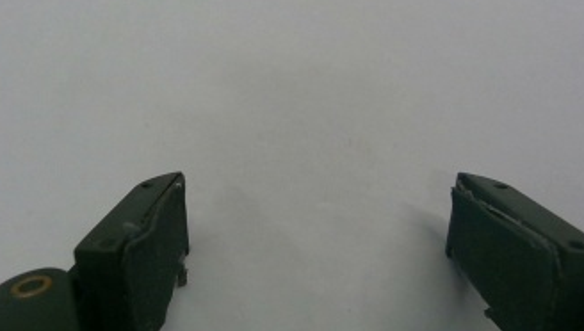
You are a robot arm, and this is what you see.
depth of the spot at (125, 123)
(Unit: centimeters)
13.1 centimeters
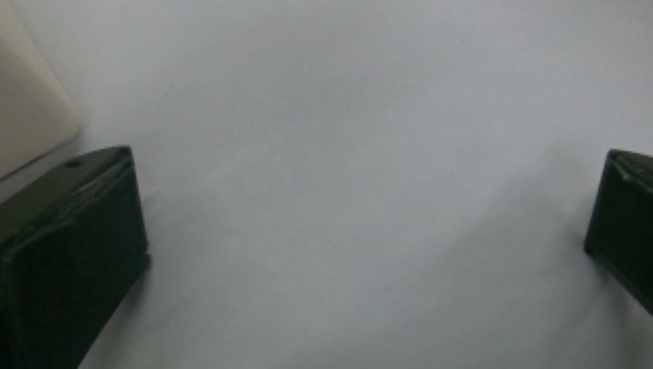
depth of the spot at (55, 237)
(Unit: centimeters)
6.1 centimeters
